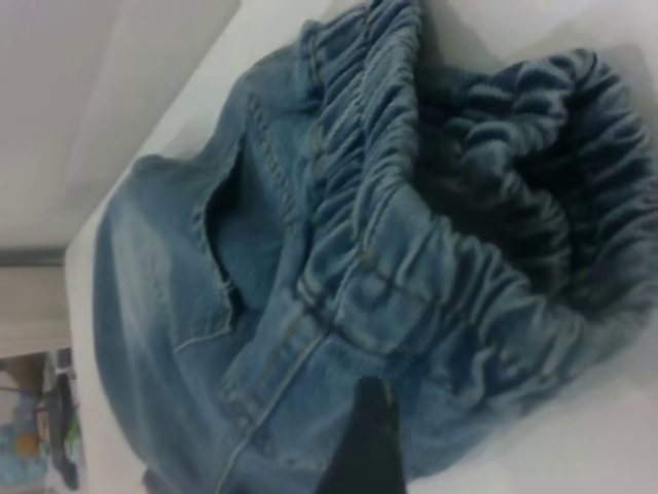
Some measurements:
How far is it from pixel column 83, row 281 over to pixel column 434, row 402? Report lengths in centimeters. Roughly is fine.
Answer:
77
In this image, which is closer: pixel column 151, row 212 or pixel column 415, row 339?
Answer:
pixel column 415, row 339
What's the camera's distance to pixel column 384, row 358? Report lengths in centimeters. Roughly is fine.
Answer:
16
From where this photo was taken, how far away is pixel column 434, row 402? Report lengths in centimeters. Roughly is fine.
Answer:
16
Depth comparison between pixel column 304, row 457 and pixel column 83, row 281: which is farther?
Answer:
pixel column 83, row 281
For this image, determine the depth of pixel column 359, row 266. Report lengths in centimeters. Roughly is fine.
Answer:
15
